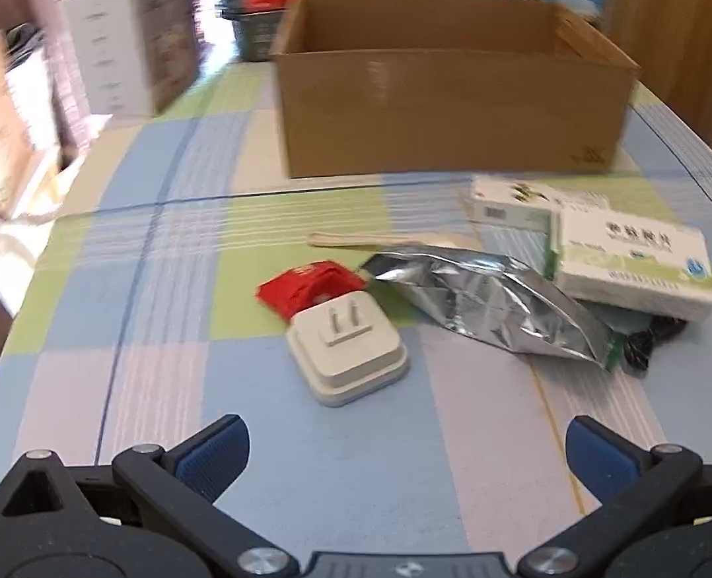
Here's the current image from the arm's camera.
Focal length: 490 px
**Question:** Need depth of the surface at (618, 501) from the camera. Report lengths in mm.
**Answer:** 68 millimetres.

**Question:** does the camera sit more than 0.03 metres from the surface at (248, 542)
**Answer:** Yep.

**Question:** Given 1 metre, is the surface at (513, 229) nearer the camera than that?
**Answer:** Yep.

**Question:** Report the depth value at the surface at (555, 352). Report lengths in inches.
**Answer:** 11.1 inches.

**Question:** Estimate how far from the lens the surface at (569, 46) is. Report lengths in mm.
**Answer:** 508 millimetres.

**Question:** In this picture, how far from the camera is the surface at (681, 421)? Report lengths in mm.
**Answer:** 270 millimetres.

